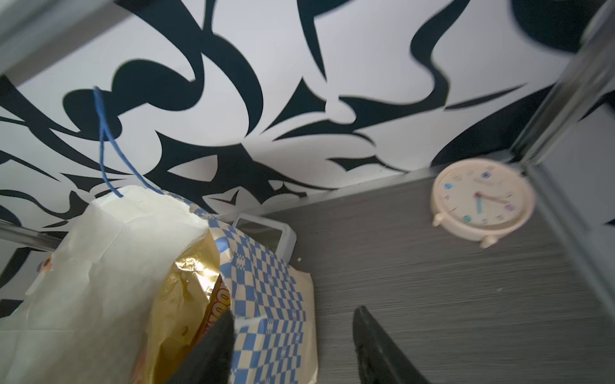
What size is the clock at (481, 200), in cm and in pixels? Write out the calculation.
Physical span ≈ 13.0 cm
Edges: (465, 238), (498, 162)
Span in pixels = √((498 − 465)² + (238 − 162)²) = 83 px
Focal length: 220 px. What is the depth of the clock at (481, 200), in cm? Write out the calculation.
Depth = focal length × physical span ÷ span in pixels = 220 × 13.0 ÷ 83 = 34.5 cm
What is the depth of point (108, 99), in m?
0.304
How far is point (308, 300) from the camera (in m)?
0.316
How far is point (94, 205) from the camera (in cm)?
27.9
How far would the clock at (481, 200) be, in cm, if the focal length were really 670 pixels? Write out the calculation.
Depth = focal length × physical span ÷ span in pixels = 670 × 13.0 ÷ 83 = 104.9 cm
